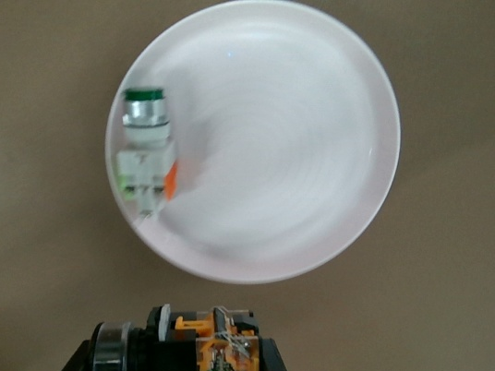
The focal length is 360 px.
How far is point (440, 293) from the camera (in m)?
0.285
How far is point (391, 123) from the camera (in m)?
0.215
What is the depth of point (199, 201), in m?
0.262
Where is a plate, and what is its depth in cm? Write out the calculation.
Location: (283, 106)
Edges: (105, 141), (399, 141)
Size in the image = 399 − 105 = 294 px
Real size ≈ 18.3 cm
Depth = focal length × real size / size in the image = 360 × 18.3 / 294 = 22.4 cm
